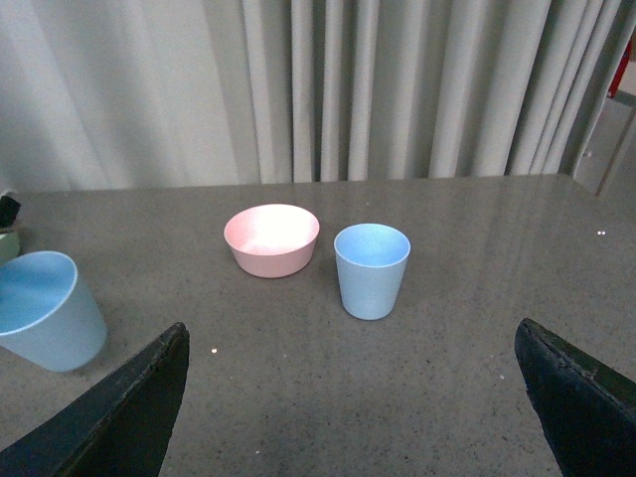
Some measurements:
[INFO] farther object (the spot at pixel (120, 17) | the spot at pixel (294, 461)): spot at pixel (120, 17)
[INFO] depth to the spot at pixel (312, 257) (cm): 53.1
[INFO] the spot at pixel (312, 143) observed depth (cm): 69.9
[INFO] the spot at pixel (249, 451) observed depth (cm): 30.9
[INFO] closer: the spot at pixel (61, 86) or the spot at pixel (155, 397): spot at pixel (155, 397)
